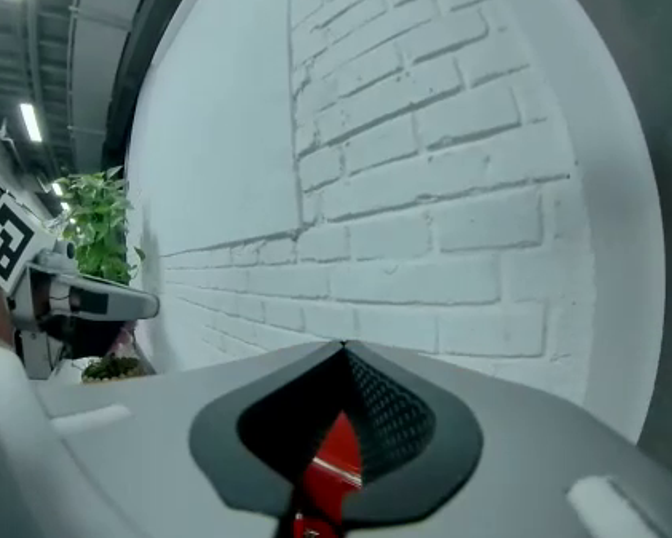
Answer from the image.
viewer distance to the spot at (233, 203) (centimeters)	52.5
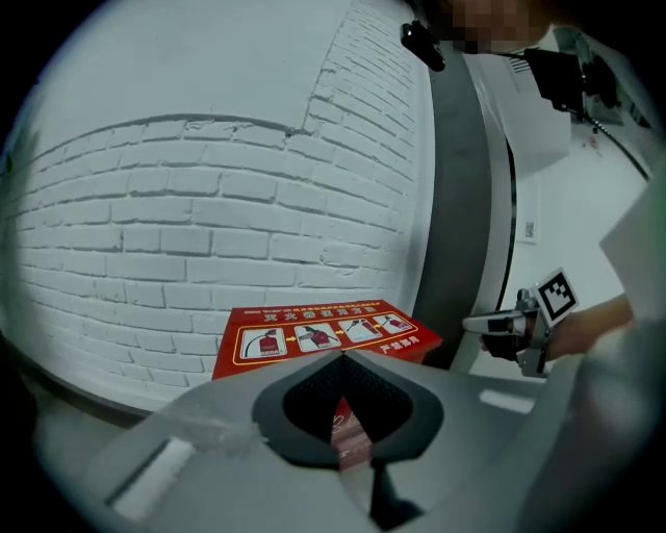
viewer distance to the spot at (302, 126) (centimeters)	28.1
